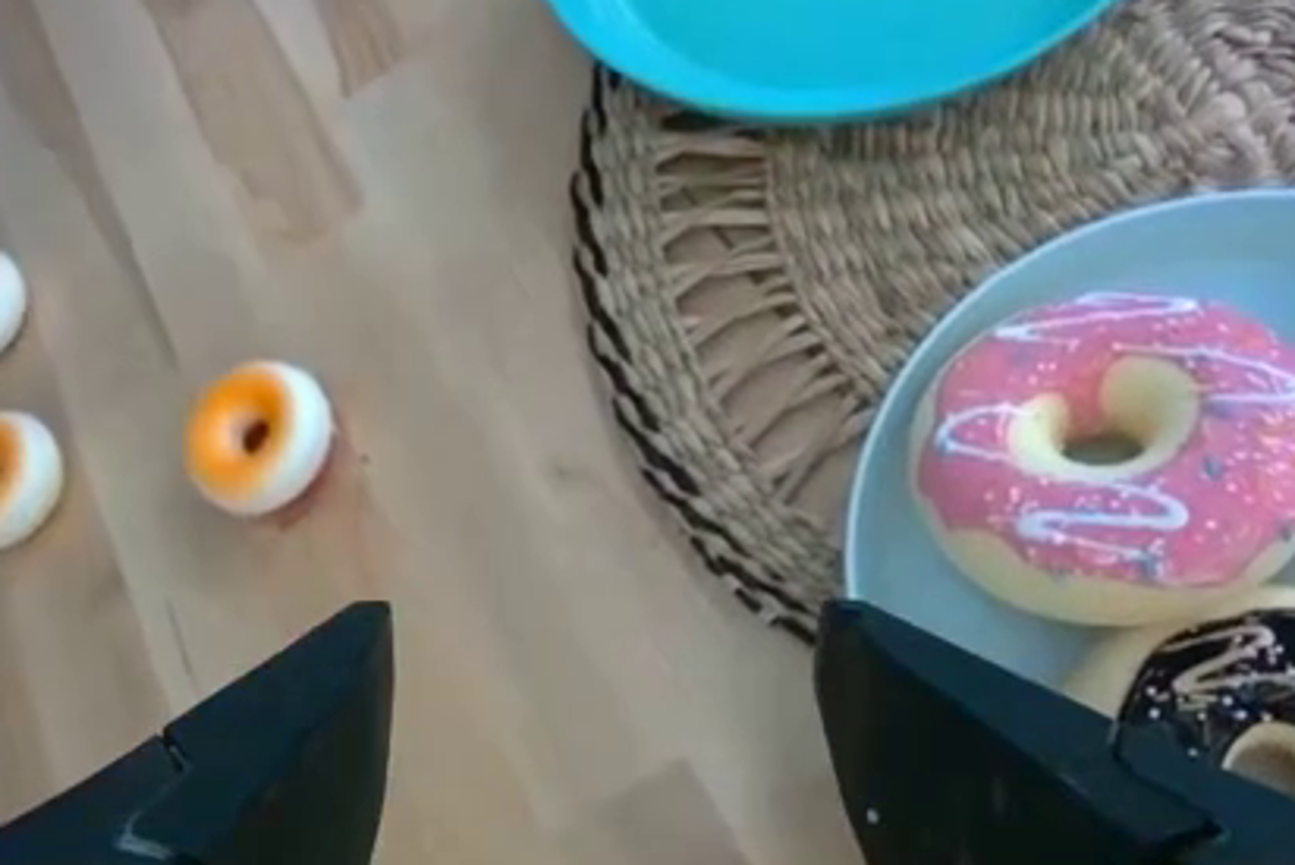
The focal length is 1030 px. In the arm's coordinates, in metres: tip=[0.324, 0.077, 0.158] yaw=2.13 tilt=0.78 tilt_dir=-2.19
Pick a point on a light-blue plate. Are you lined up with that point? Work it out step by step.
Light-blue plate: pixel (947, 567)
Spot straight below the gripper: (807, 770)
Error right in the image ~ 0.038 m
Error up in the image ~ 0.044 m
Image right, in the arm's axes = (cos(yaw), sin(yaw)) = (cos(2.13), sin(2.13)) = (-0.531, 0.848)
Image up, in the arm's axes = (-sin(yaw), cos(yaw)) = (-0.848, -0.531)
Move = error right * image right + error up * image up = 0.038 * (-0.531, 0.848) + 0.044 * (-0.848, -0.531) = (-0.057, 0.009) m
Target = tip + move = (0.324, 0.077) + (-0.057, 0.009) = (0.267, 0.086) m
Length of the move = sqrt((-0.057)**2 + 0.009**2) = 0.058 m
Lined up (within 0.02 m)? 0.058 >= 0.02, so no
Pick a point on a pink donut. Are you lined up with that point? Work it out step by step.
Pink donut: pixel (1133, 441)
Spot straight below the gripper: (807, 770)
Error right in the image ~ 0.082 m
Error up in the image ~ 0.068 m
Image right, in the arm's axes = (cos(yaw), sin(yaw)) = (cos(2.13), sin(2.13)) = (-0.531, 0.848)
Image up, in the arm's axes = (-sin(yaw), cos(yaw)) = (-0.848, -0.531)
Move = error right * image right + error up * image up = 0.082 * (-0.531, 0.848) + 0.068 * (-0.848, -0.531) = (-0.101, 0.033) m
Target = tip + move = (0.324, 0.077) + (-0.101, 0.033) = (0.223, 0.110) m
Length of the move = sqrt((-0.101)**2 + 0.033**2) = 0.106 m
Lined up (within 0.02 m)? 0.106 >= 0.02, so no
